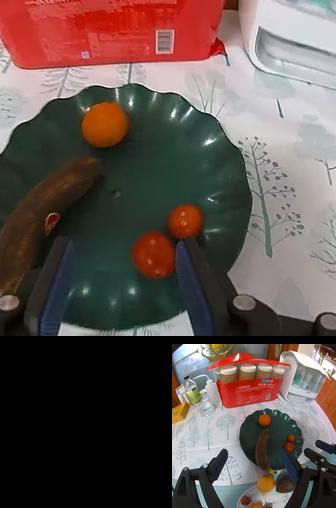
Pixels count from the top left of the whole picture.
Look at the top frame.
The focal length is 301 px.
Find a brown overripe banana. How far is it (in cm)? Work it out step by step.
Pixel: (45, 207)
Endpoints: (17, 203), (54, 230)
Span in the image = sqrt((54 - 17)^2 + (230 - 203)^2) = 46 px
Real span ≈ 3.8 cm
Distance from the camera = focal length * real span / span in the image = 301 * 3.8 / 46 = 24.9 cm
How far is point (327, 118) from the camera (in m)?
0.313
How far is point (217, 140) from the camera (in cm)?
28.0
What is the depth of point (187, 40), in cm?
34.0
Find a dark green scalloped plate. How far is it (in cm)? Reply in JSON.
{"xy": [197, 153], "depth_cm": 28.4}
